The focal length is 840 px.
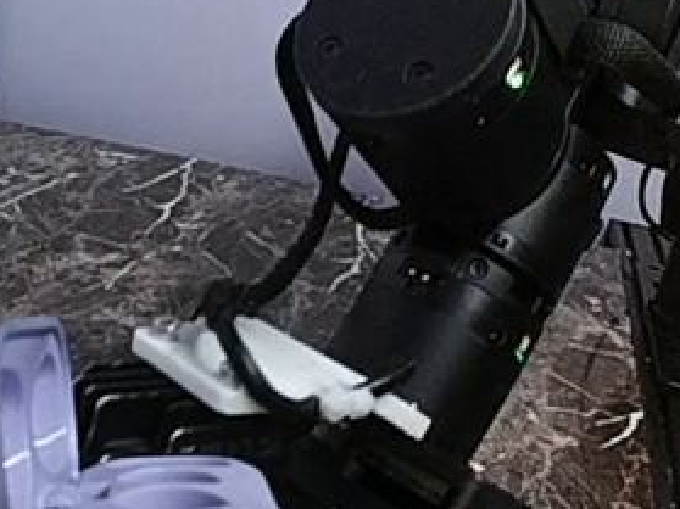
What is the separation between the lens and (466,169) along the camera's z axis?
19.9 cm

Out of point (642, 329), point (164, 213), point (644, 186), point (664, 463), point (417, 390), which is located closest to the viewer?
point (417, 390)

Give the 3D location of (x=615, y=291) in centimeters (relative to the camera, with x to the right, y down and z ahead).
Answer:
(22.4, 3.1, 65.7)

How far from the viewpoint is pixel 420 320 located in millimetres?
236

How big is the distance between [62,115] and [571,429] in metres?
0.67

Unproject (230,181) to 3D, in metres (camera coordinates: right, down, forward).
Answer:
(-0.100, -0.066, 0.755)

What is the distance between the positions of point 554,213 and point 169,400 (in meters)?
0.13

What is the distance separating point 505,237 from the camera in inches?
9.26

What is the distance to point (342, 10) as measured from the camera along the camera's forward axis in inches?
7.93

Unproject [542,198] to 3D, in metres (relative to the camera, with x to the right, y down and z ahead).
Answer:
(0.059, -0.016, 0.239)

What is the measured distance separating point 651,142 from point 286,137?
62.6 centimetres

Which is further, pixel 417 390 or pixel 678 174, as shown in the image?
pixel 678 174

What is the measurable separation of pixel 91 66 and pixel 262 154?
0.704ft

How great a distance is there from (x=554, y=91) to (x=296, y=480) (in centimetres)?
12.2

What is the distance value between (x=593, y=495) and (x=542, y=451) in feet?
0.14

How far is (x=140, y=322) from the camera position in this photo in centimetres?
51.2

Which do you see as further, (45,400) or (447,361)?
(447,361)

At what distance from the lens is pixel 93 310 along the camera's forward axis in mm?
513

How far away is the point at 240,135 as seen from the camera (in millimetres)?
861

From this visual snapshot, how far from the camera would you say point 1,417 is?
0.08 m

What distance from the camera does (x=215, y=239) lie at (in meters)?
0.64

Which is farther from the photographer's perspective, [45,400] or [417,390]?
[417,390]

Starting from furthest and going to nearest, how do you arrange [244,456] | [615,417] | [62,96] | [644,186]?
[62,96]
[644,186]
[615,417]
[244,456]
